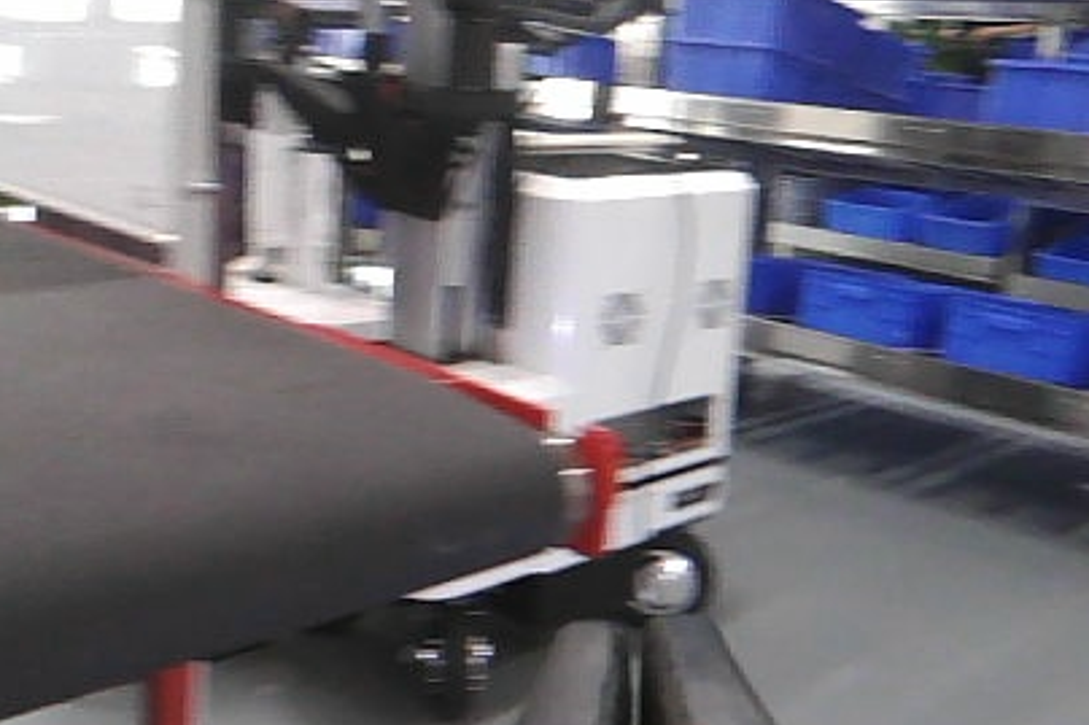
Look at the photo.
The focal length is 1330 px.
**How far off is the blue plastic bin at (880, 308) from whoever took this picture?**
~3337 mm.

